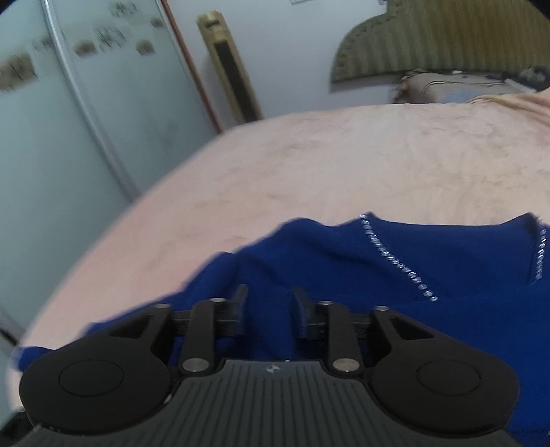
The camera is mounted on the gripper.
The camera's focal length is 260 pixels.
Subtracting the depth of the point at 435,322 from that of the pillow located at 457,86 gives 54 cm.
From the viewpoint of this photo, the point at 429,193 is 26 cm away.
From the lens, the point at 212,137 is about 145 cm away.
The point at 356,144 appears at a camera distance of 41 cm.
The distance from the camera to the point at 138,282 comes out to 30 cm.
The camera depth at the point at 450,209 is 23 cm.
